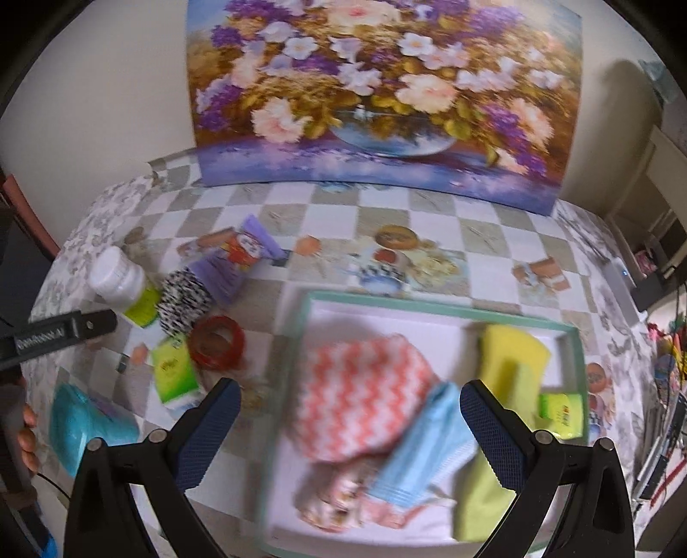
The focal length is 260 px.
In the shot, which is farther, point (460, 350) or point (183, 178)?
point (183, 178)

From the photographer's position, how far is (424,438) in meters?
0.142

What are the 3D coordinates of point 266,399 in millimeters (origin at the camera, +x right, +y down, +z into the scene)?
(-73, 86, 217)

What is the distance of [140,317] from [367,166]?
0.344 metres

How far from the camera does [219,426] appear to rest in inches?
3.20

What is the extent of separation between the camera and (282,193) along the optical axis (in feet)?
1.146

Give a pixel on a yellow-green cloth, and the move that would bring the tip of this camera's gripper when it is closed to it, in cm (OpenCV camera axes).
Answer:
[484, 503], offset (11.1, 12.8, 1.8)

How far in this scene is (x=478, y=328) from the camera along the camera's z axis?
0.235 meters

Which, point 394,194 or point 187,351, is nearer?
point 187,351

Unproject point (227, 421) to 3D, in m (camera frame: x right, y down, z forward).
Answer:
(-0.047, 0.047, 0.088)

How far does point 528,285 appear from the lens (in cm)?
26.6

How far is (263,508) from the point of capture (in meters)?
0.149

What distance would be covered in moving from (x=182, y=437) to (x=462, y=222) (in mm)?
355

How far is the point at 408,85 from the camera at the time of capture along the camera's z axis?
24.4 centimetres

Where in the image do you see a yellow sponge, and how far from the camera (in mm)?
(510, 351), 197 mm

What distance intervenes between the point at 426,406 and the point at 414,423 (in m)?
0.013

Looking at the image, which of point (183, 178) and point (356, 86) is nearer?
point (356, 86)

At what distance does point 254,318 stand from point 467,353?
212 millimetres

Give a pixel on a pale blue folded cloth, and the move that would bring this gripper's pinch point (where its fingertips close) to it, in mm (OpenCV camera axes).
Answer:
(424, 446), offset (46, 51, 11)

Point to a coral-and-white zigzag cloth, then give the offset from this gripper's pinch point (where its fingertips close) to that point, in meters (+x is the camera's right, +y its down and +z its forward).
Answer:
(360,398), offset (0.007, 0.026, 0.033)

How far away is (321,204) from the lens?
0.333 meters
